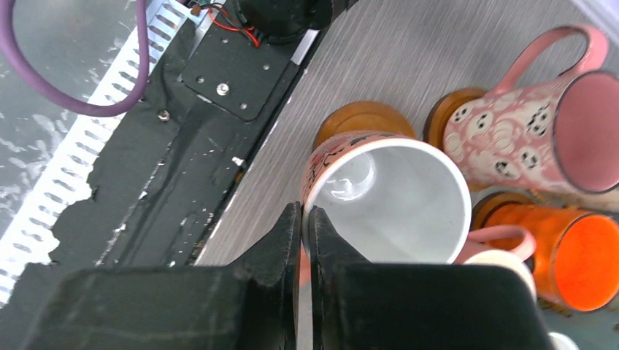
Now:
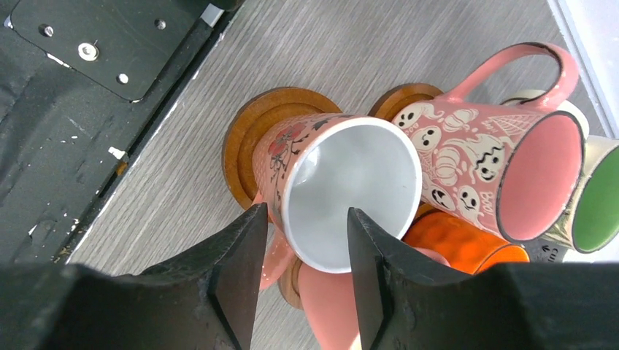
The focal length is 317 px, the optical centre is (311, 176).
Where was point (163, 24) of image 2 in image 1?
[267, 66]
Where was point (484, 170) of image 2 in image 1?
[536, 128]
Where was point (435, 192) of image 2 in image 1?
[498, 164]
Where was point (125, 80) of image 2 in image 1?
[244, 106]
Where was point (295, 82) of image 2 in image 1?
[363, 97]
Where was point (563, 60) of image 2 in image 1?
[588, 33]
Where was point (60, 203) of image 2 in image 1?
[201, 201]
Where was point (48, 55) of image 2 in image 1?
[199, 96]
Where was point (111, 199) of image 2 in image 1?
[234, 197]
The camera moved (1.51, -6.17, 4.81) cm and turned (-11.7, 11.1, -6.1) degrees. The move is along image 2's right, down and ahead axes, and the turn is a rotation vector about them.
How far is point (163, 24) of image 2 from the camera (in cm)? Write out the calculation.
Same point in image 1: (267, 66)
Lens distortion: small
Corrected for the turn = (267, 66) rotated by (11.7, -11.1, 6.1) degrees = (211, -29)
Disparity in y = -29 - 24 = -53 px
Pixels from centre = -29 - 176 = -205 px
Depth = (focal length * move down - pixels from centre * move ahead) / disparity = (317 * (-6.17) - (-205) * 4.81) / (-53) = (-1955.89 - (-986.05)) / (-53) = -969.84 / (-53) = 18.3 cm
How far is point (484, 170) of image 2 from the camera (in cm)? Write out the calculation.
Same point in image 1: (536, 128)
Lens distortion: small
Corrected for the turn = (536, 128) rotated by (11.7, -11.1, 6.1) degrees = (468, 88)
Disparity in y = 88 - 170 = -82 px
Pixels from centre = 88 - 176 = -88 px
Depth = (focal length * move down - pixels from centre * move ahead) / disparity = (317 * (-6.17) - (-88) * 4.81) / (-82) = (-1955.89 - (-423.28)) / (-82) = -1532.61 / (-82) = 18.7 cm
